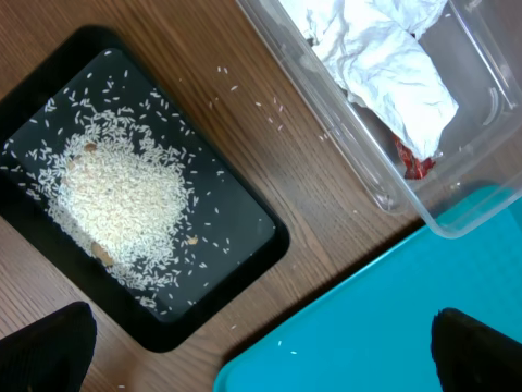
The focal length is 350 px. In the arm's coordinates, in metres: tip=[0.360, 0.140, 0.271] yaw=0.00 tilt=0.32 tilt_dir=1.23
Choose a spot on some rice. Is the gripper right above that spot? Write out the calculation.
Rice: pixel (123, 196)
Where the gripper would land: (236, 187)
Error right in the picture ≈ -0.113 m
Error up in the picture ≈ -0.009 m
Picture right, in the arm's axes = (cos(yaw), sin(yaw)) = (cos(0.00), sin(0.00)) = (1.000, 0.000)
Picture up, in the arm's axes = (-sin(yaw), cos(yaw)) = (0.000, 1.000)
Move = error right × picture right + error up × picture up = -0.113 × (1.000, 0.000) + (-0.009) × (0.000, 1.000) = (-0.113, -0.009) m
Goal = tip + move = (0.360, 0.140) + (-0.113, -0.009) = (0.247, 0.131) m
Length of the move = √((-0.113)² + (-0.009)²) = 0.113 m
Lined up (within 0.02 m)? 0.113 ≥ 0.02, so no
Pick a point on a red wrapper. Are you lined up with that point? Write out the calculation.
Red wrapper: pixel (415, 161)
Where the gripper would land: (236, 187)
Error right in the picture ≈ 0.165 m
Error up in the picture ≈ 0.031 m
Picture right, in the arm's axes = (cos(yaw), sin(yaw)) = (cos(0.00), sin(0.00)) = (1.000, 0.000)
Picture up, in the arm's axes = (-sin(yaw), cos(yaw)) = (0.000, 1.000)
Move = error right × picture right + error up × picture up = 0.165 × (1.000, 0.000) + 0.031 × (0.000, 1.000) = (0.165, 0.031) m
Goal = tip + move = (0.360, 0.140) + (0.165, 0.031) = (0.525, 0.171) m
Length of the move = √(0.165² + 0.031²) = 0.168 m
Lined up (within 0.02 m)? 0.168 ≥ 0.02, so no
